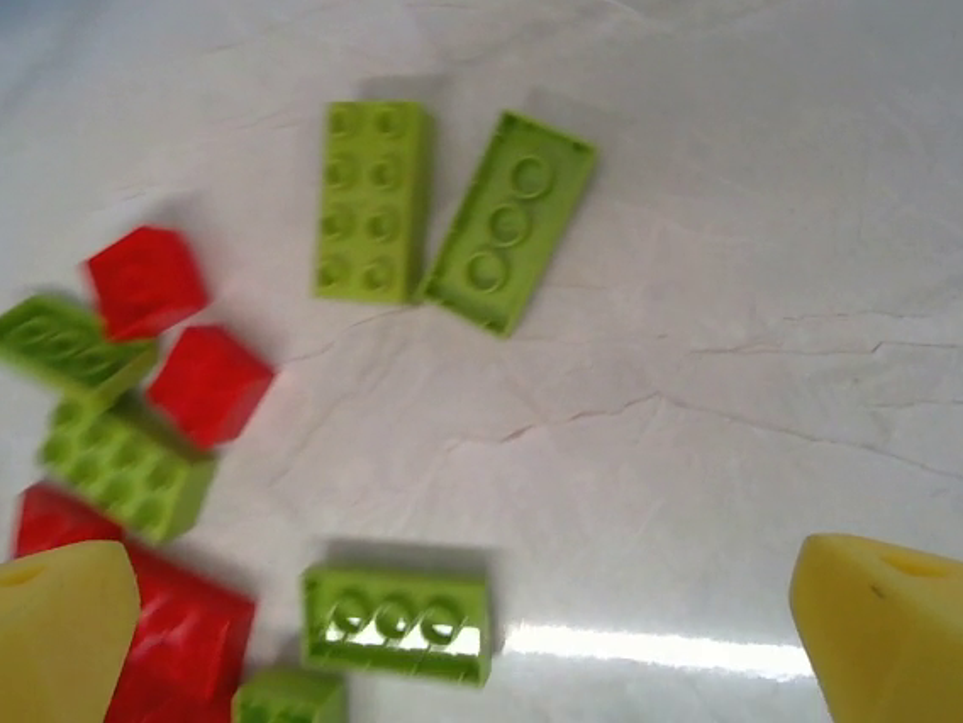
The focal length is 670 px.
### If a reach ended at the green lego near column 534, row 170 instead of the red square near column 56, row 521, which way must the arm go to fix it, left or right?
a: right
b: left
b

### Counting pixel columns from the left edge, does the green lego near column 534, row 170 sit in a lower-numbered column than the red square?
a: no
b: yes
a

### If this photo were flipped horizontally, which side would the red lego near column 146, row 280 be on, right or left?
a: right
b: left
a

